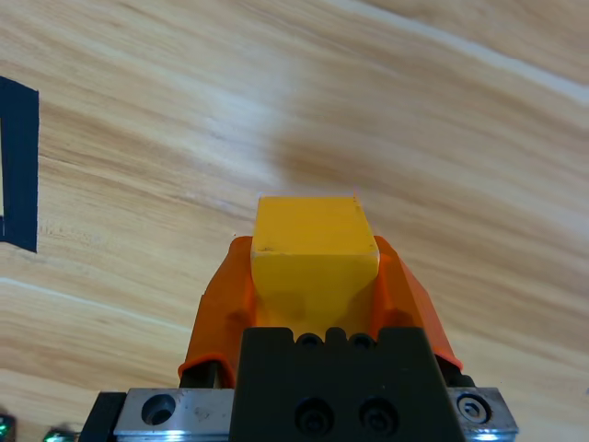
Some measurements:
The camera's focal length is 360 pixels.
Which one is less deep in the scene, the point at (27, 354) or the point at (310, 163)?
point at (310, 163)
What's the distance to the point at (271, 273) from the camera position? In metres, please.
0.114
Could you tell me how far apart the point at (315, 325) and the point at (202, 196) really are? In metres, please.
0.113
